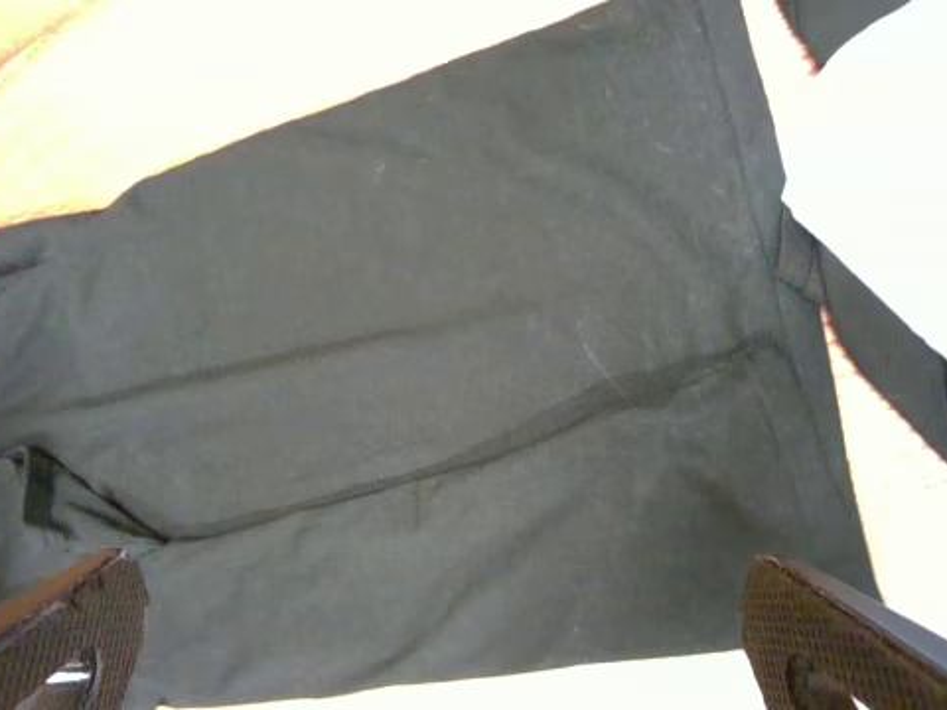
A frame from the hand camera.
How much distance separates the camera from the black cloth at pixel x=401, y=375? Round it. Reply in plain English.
Looks like 15 inches.

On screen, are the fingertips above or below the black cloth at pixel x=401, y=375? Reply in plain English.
In the image, the fingertips are below the black cloth at pixel x=401, y=375.

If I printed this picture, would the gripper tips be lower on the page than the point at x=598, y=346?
Yes.

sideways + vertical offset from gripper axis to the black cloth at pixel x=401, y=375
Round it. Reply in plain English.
Shift 1 inch left and 4 inches down.

